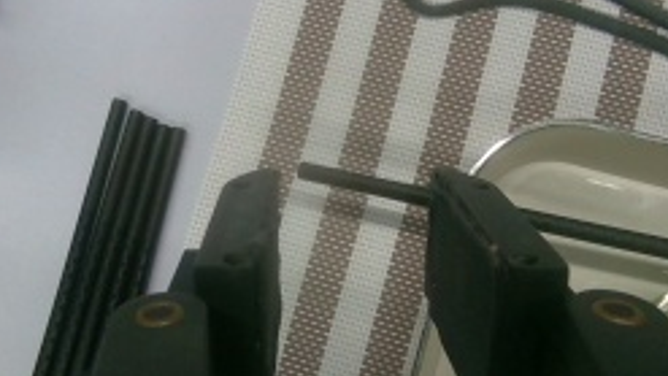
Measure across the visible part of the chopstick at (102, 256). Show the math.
True span: about 2.4 cm
Opposite edges: (72, 248), (147, 270)
Span in pixels = sqrt((147 - 72)^2 + (270 - 248)^2) = 78 px
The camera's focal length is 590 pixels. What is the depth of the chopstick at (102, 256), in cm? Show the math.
Distance = focal length * true span / span in pixels = 590 * 2.4 / 78 = 18.2 cm
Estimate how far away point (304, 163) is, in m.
0.17
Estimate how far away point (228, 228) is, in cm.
8.4
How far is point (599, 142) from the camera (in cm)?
15.8
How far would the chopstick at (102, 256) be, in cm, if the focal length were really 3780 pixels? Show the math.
Distance = focal length * true span / span in pixels = 3780 * 2.4 / 78 = 116.3 cm
